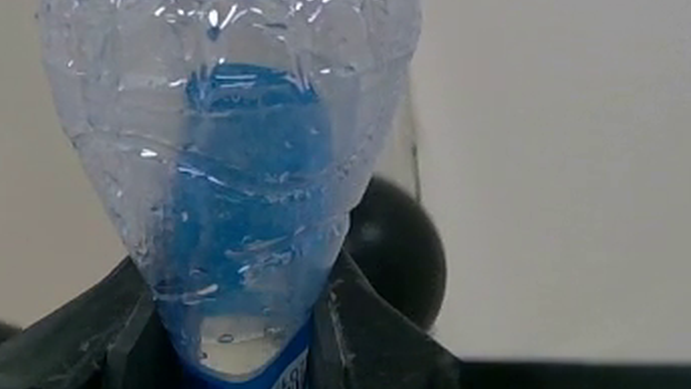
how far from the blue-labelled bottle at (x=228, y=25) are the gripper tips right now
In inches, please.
Around 2.4 in, I'd say.
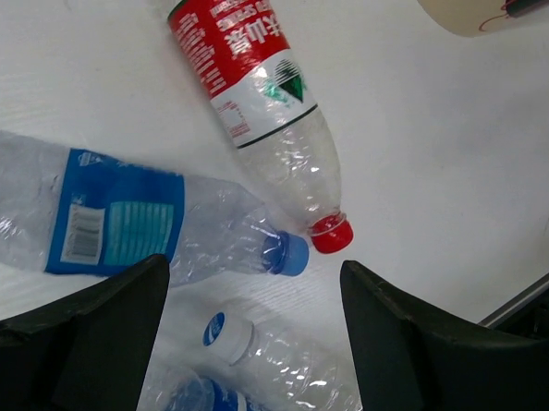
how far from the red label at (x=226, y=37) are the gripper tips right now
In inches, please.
Around 5.4 in, I'd say.
